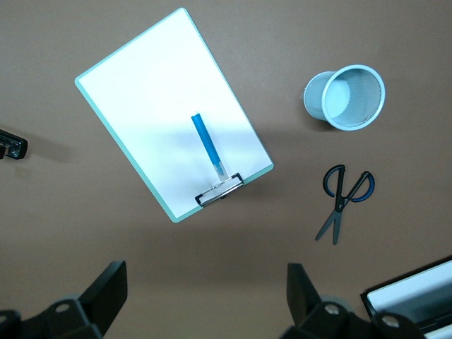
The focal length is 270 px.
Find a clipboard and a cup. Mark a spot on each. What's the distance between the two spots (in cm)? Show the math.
Clipboard: pixel (164, 78), depth ≈ 46.0 cm
Cup: pixel (346, 98), depth ≈ 46.7 cm
Difference across the image ≈ 31.3 cm
Depth difference = 46.7 - 46.0 = 0.7 cm
Distance = √(difference across the image² + depth difference²) = √(31.3² + 0.7²) = 31.3 cm
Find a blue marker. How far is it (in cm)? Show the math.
Position in the image: (206, 139)
Opposite edges: (195, 115), (225, 180)
Span in pixels = √((225 - 195)² + (180 - 115)²) = 72 px
Actual span ≈ 12.8 cm
Distance = focal length · actual span / span in pixels = 270 · 12.8 / 72 = 48.0 cm
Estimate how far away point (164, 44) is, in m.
0.446
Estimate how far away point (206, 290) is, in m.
0.571
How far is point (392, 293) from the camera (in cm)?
55.6
